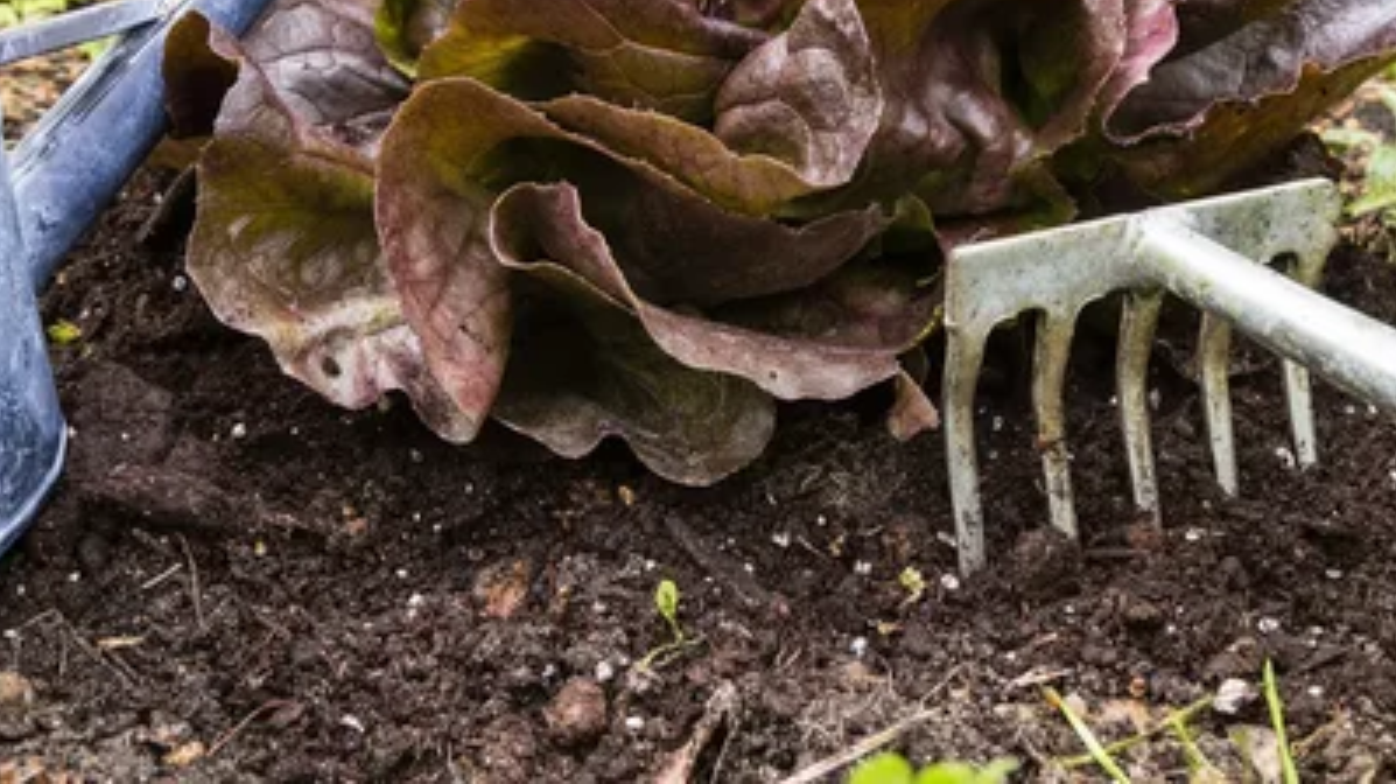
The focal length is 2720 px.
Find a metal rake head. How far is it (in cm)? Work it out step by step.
Pixel: (1142, 295)
Endpoints: (946, 428), (1338, 211)
Apparent size = √((1338 − 946)² + (428 − 211)²) = 448 px
Physical size ≈ 9.4 cm
Depth = focal length × physical size ÷ apparent size = 2720 × 9.4 ÷ 448 = 57.1 cm
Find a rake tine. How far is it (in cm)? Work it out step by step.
Pixel: (963, 439)
Endpoints: (963, 327), (967, 572)
Apparent size = √((967 − 963)² + (572 − 327)²) = 245 px
Physical size ≈ 5.2 cm
Depth = focal length × physical size ÷ apparent size = 2720 × 5.2 ÷ 245 = 57.7 cm
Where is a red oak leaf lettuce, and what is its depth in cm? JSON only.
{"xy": [732, 82], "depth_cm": 59.0}
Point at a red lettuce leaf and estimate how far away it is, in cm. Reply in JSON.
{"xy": [638, 5], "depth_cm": 58.3}
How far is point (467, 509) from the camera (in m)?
0.604
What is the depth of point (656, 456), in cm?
59.8
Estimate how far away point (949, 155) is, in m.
0.607
